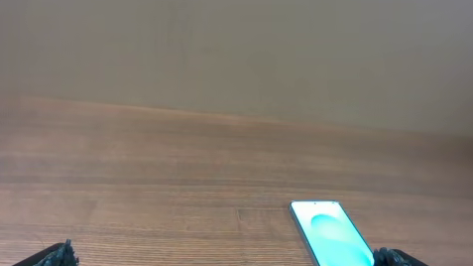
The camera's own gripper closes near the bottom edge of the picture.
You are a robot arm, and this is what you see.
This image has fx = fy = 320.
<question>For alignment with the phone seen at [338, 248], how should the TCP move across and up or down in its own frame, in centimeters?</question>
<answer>right: 11.5 cm, down: 17.7 cm</answer>
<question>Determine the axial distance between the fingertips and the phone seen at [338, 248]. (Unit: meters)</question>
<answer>0.193 m</answer>
